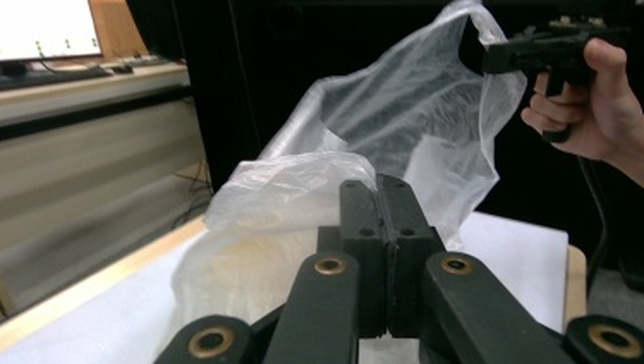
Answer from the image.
What's the camera depth reading for the spot at pixel (620,184)? Answer: 1.23 metres
What's the camera depth reading for the spot at pixel (0,35)? Answer: 1.45 metres
What's the camera depth reading for the spot at pixel (74,79)? Answer: 1.55 metres
What's the camera depth reading for the spot at pixel (0,97)? Answer: 1.24 metres
What's the camera depth reading for the spot at pixel (57,241)? Answer: 1.84 metres
What's the camera depth reading for the spot at pixel (558,251)? Answer: 0.52 metres
Compute the depth of the spot at pixel (509,165) in camera coordinates. Answer: 1.37 metres
